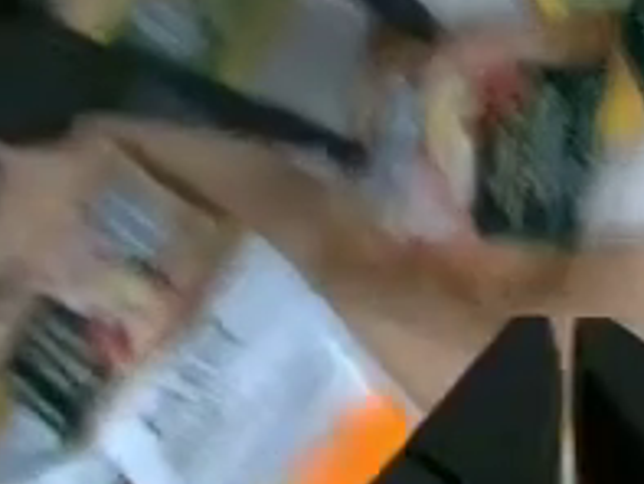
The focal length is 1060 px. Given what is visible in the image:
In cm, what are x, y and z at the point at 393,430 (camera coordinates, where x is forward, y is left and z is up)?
(23.3, -1.6, -4.0)

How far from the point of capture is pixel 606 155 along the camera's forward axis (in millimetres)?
210

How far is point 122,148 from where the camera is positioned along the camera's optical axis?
0.314 m

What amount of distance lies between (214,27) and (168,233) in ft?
0.190

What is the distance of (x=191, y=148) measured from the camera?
29.9 cm

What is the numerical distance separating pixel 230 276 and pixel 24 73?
7.6 cm

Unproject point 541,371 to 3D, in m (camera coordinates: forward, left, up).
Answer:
(0.088, -0.019, -0.011)

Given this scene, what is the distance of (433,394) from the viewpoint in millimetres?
230

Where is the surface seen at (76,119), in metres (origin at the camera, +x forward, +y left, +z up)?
(0.232, 0.051, 0.026)

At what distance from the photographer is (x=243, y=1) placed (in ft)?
0.958

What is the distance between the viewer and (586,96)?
0.214 m

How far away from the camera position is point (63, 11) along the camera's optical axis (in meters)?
0.239

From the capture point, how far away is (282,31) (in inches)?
11.04

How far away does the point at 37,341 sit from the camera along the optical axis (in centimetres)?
31.4

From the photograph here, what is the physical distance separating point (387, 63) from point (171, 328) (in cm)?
9.0

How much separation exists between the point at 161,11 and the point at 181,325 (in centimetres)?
9.3
